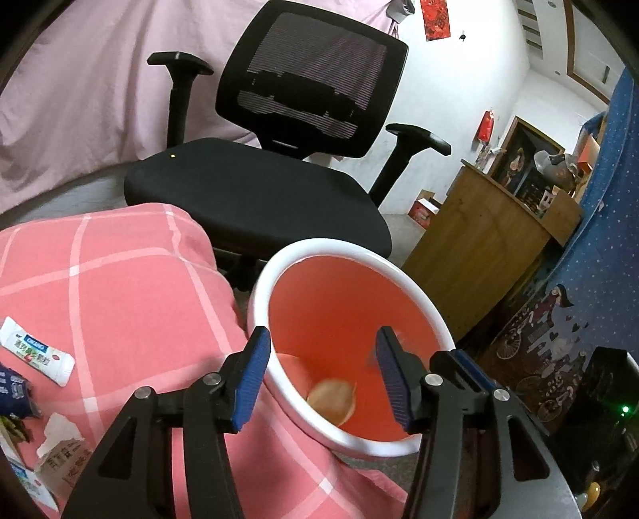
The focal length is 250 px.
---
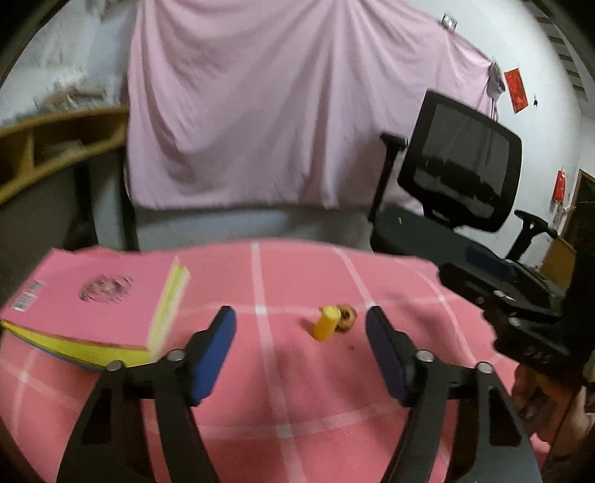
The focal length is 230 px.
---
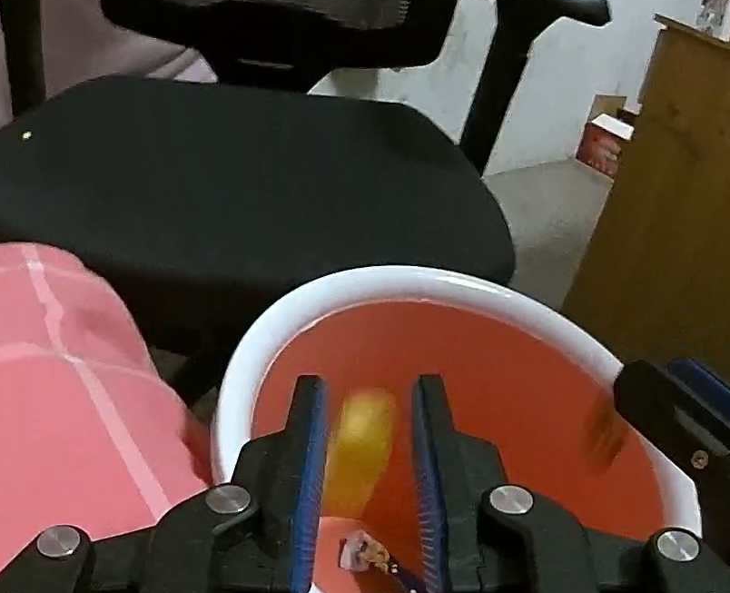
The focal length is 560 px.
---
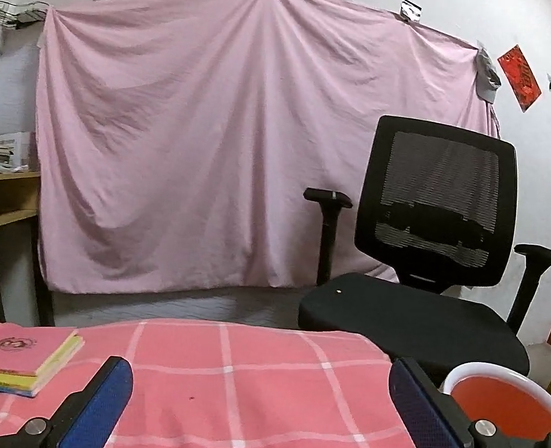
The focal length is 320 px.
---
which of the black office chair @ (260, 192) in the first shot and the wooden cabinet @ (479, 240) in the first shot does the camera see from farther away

the wooden cabinet

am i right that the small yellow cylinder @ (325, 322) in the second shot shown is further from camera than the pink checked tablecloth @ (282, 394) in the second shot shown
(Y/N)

Y

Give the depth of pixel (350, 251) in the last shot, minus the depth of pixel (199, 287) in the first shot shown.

94.2 cm

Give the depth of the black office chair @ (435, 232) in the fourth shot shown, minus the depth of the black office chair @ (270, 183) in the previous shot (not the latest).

36.7 cm

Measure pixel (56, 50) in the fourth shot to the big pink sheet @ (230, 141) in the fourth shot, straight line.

77.0 cm

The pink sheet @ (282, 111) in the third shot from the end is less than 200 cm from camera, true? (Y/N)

Y

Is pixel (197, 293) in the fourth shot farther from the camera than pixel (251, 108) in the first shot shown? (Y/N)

Y

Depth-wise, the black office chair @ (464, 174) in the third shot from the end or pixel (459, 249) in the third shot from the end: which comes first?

pixel (459, 249) in the third shot from the end

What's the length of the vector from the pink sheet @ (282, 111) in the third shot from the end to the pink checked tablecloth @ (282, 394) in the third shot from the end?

88.4 cm

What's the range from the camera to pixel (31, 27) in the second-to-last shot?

46.9 cm

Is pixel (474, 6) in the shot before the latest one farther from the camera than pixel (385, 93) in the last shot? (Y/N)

Y

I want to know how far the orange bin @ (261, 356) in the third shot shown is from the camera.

27.9 cm

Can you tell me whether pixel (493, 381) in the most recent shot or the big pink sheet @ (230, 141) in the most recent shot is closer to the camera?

pixel (493, 381) in the most recent shot

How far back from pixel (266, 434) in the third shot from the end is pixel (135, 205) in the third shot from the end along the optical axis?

65.6 cm

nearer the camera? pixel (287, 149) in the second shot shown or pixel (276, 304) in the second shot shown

pixel (276, 304) in the second shot shown

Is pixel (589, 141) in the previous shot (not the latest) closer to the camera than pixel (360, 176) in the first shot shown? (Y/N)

N

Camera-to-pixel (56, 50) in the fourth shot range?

81.0 cm

